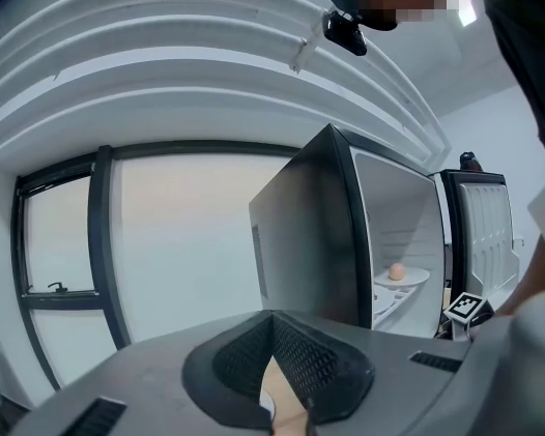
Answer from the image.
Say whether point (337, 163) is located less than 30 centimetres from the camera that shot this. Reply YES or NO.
YES
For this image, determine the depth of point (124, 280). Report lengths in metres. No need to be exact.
Around 0.62 metres.
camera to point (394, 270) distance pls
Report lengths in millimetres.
Maybe 318 millimetres.
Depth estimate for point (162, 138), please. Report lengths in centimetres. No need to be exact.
Roughly 76 centimetres from the viewpoint.
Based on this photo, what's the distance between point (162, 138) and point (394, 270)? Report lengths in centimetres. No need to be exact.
Looks like 121 centimetres.
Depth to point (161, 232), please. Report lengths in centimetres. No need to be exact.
Roughly 75 centimetres from the viewpoint.
